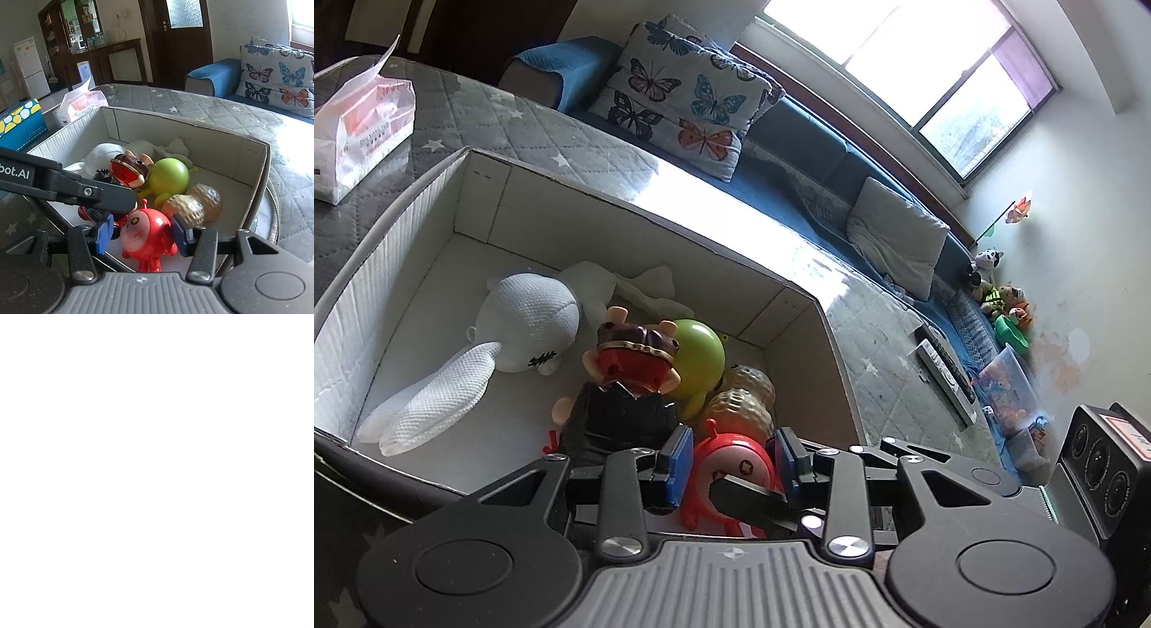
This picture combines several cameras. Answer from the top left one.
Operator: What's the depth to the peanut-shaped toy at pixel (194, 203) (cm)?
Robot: 18.8 centimeters.
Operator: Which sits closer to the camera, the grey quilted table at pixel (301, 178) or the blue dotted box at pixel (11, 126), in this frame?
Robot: The grey quilted table.
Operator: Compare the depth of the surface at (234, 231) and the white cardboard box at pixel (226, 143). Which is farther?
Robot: The white cardboard box at pixel (226, 143).
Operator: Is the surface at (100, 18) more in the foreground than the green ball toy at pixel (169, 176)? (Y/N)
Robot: N.
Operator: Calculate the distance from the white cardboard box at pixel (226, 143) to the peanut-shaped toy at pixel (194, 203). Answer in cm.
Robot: 9.4 centimeters.
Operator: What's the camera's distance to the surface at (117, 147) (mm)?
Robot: 268 millimeters.
